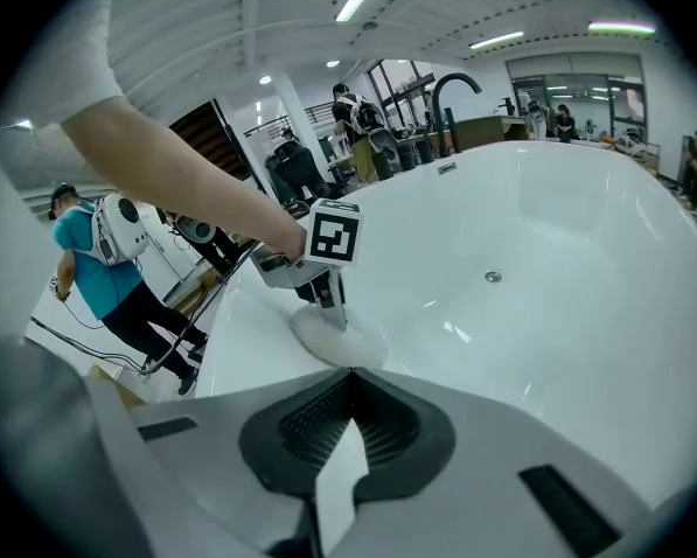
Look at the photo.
the cloth at [340, 343] farther than pixel [279, 253] by - 0.04 m
pixel [385, 269] depth - 0.54 m
depth gap pixel [286, 158] vs pixel [420, 248] - 0.99 m
pixel [410, 321] distance from lens - 0.58 m
camera depth of pixel [203, 203] - 0.16 m
lens-to-pixel [410, 221] distance - 0.52 m
